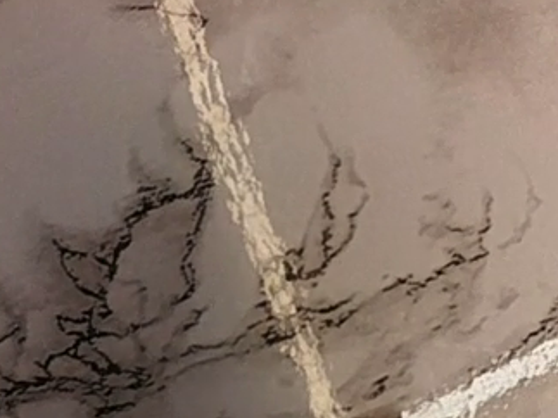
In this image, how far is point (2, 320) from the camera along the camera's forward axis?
0.095 m

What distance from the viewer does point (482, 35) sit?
111 mm

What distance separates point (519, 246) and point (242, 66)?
0.065 meters

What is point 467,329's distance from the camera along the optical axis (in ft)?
0.358

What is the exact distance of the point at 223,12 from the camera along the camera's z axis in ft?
0.338

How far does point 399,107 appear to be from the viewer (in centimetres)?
10.8

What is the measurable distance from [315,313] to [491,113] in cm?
5.3

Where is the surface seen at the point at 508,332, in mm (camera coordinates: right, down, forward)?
(47, 24, 111)

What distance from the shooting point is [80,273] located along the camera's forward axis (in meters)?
0.098

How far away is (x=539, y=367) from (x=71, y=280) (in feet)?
0.313

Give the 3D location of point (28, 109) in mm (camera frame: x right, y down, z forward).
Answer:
(-44, -19, 97)

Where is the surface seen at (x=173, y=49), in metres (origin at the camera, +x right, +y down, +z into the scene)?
(-0.019, -0.029, 0.101)

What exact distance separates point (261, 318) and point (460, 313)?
0.128ft

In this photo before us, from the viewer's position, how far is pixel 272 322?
103 mm

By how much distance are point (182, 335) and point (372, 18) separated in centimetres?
6.9

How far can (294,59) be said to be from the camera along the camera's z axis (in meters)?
0.105

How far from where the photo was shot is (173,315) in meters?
0.100

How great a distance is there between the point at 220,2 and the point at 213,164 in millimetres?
30
